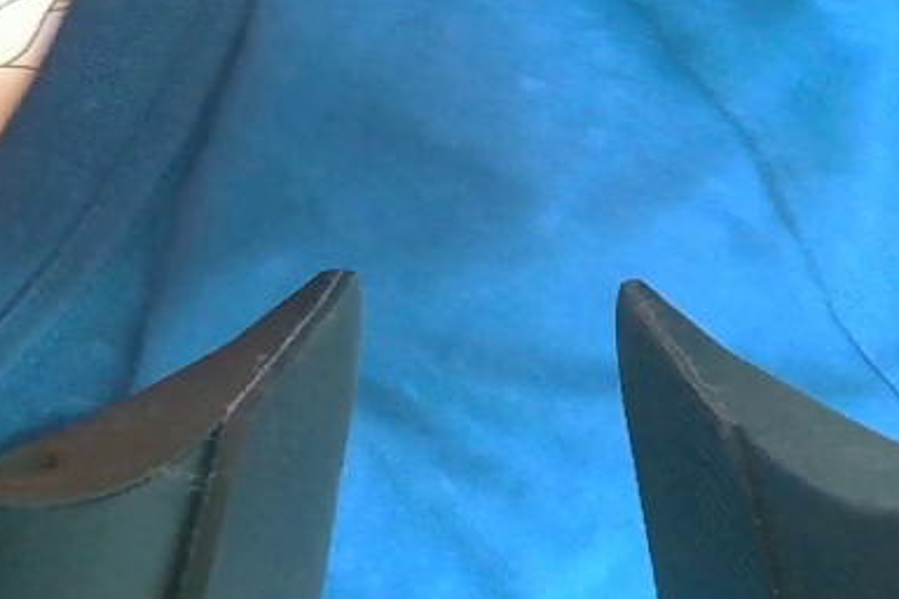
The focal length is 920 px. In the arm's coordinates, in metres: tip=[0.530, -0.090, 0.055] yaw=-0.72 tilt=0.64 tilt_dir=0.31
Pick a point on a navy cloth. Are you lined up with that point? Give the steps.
Navy cloth: at (504, 1)
Spot straight below the gripper: (427, 233)
Error right in the image: about 0.014 m
Error up in the image: about 0.043 m
Image right, in the arm's axes = (cos(yaw), sin(yaw)) = (cos(-0.72), sin(-0.72)) = (0.752, -0.659)
Image up, in the arm's axes = (-sin(yaw), cos(yaw)) = (0.659, 0.752)
Move = error right * image right + error up * image up = 0.014 * (0.752, -0.659) + 0.043 * (0.659, 0.752) = (0.039, 0.023) m
Goal = tip + move = (0.530, -0.090) + (0.039, 0.023) = (0.569, -0.067) m
Distance to move = sqrt(0.039^2 + 0.023^2) = 0.045 m
Lined up (within 0.02 m)? 0.045 >= 0.02, so no
